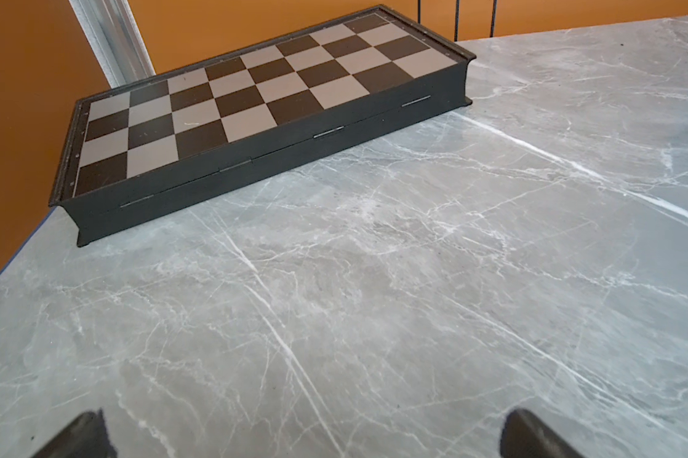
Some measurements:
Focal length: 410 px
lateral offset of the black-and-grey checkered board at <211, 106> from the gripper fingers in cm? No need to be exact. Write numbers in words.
Left eight centimetres.
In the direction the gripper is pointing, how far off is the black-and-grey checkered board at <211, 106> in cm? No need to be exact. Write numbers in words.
Twenty-six centimetres.
